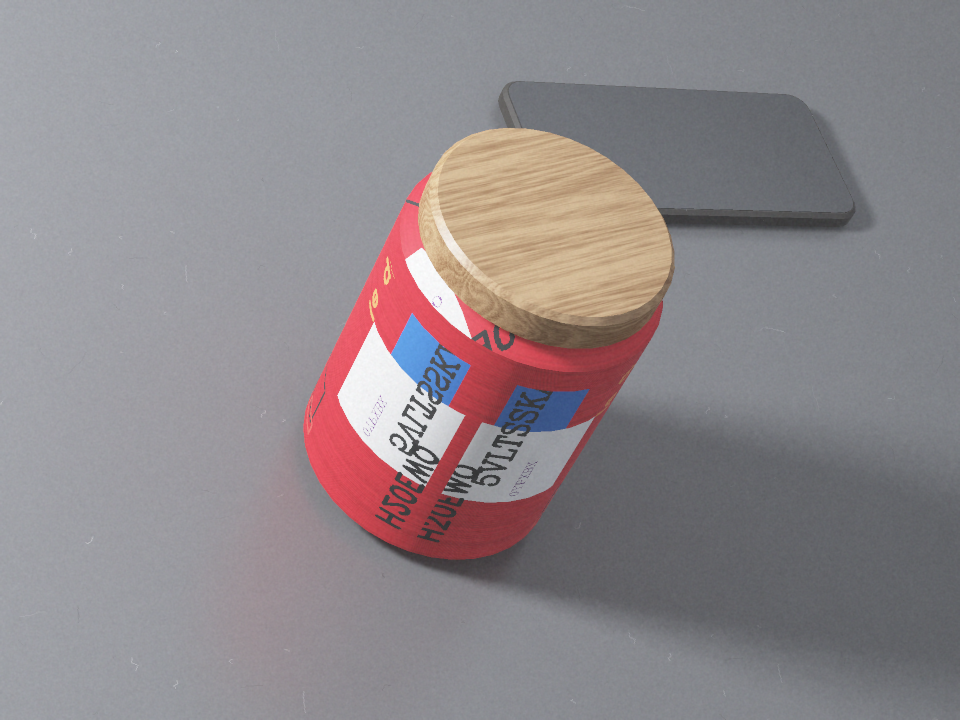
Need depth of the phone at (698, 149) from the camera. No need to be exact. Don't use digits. Forty-two inches.
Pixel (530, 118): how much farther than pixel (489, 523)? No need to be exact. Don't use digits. Seven inches.
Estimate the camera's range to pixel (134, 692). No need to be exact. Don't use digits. Thirty-two inches.
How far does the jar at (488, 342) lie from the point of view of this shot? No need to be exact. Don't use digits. Thirty-one inches.
